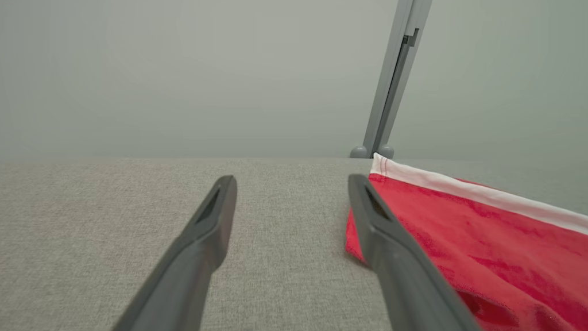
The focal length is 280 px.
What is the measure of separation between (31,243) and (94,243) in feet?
0.15

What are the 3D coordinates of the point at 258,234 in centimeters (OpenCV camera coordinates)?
(-2.7, 5.6, 22.7)

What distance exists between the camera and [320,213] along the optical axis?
0.26m

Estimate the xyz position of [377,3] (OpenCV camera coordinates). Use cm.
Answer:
(15.6, -30.2, 51.1)

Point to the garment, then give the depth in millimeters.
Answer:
(505, 264), 191 millimeters

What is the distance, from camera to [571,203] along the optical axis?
0.31m

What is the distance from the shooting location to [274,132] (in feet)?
2.05

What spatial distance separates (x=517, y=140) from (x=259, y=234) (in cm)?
80.1

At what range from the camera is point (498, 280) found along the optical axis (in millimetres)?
171

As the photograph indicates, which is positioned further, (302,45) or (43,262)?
(302,45)

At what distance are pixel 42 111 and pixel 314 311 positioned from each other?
652 mm

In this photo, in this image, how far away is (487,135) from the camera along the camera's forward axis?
0.70 meters

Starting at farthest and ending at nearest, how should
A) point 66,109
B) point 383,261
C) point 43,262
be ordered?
point 66,109 → point 43,262 → point 383,261

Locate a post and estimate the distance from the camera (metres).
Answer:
(400, 58), 0.586 metres

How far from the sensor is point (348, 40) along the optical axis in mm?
541

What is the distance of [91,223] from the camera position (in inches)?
8.91

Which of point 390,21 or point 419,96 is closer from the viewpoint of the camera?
point 390,21

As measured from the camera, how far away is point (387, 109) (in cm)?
64.6

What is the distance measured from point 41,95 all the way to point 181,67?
0.27m
